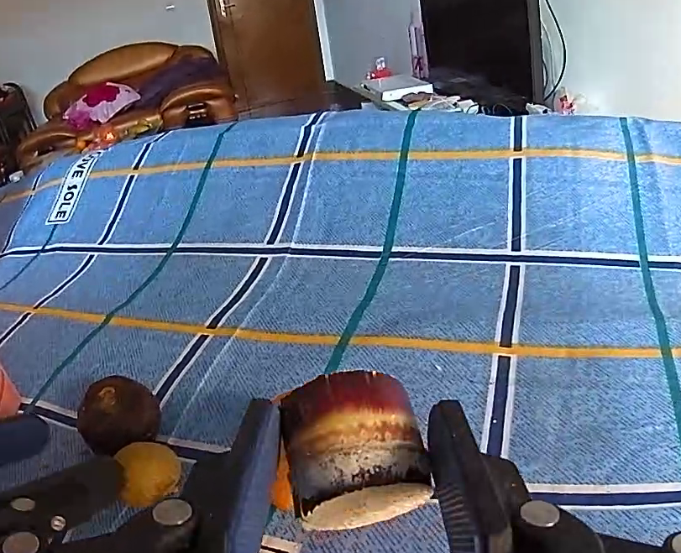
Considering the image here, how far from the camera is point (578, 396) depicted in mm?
196

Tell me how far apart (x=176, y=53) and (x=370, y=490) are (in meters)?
3.984

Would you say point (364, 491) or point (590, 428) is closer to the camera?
point (364, 491)

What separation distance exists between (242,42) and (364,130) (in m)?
4.156

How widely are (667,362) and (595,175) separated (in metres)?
0.145

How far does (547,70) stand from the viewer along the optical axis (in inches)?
59.21

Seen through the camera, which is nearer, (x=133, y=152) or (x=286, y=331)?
(x=286, y=331)

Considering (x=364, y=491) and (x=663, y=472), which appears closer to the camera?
(x=364, y=491)

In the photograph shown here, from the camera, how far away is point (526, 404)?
200mm

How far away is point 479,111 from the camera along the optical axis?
5.441 feet

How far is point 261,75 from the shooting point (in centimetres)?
416.2

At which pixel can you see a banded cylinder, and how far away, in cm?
(351, 451), 11.0 cm

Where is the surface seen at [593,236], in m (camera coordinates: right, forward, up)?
(0.151, 0.282, 0.024)

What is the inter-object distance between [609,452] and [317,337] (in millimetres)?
149

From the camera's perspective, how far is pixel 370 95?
219.9cm

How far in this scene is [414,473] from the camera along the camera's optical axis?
0.109m

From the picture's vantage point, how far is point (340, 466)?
0.356 ft

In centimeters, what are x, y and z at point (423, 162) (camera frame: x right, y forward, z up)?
(5.6, 33.9, 7.7)
